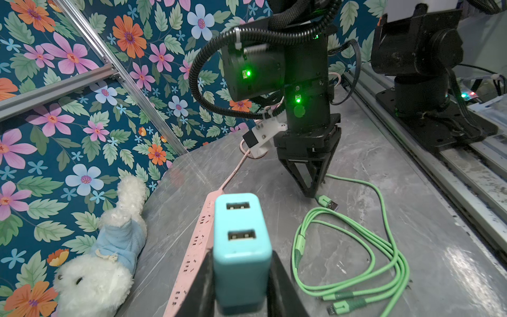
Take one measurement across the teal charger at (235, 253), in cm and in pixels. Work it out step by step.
True size ≈ 2.7 cm
Edges: (213, 254), (272, 252)
Size in pixels = √((272 − 213)² + (254 − 252)²) = 59 px
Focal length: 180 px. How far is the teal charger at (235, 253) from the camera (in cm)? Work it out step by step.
Depth = focal length × true size / size in pixels = 180 × 2.7 / 59 = 8.2 cm
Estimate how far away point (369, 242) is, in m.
0.222
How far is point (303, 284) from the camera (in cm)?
22.2
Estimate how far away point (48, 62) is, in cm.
50.8
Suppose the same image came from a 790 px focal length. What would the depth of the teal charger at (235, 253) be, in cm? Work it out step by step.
Depth = focal length × true size / size in pixels = 790 × 2.7 / 59 = 36.2 cm
